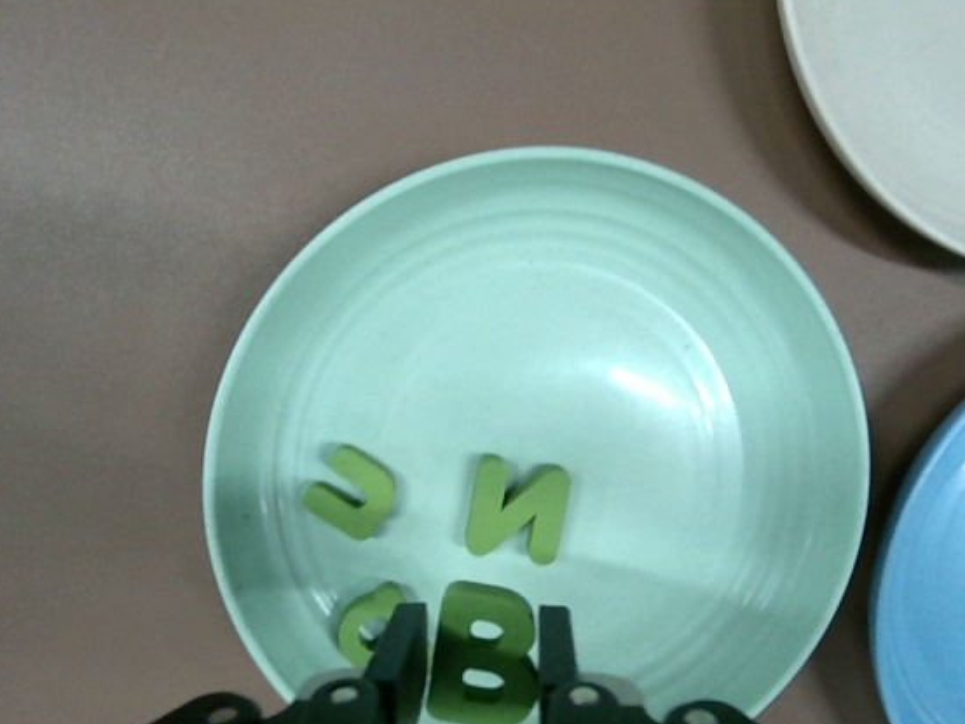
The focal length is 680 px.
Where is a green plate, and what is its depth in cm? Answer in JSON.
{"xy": [534, 211], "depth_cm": 19.9}
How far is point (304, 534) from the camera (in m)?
0.211
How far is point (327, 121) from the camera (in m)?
0.204
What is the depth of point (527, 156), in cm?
18.4
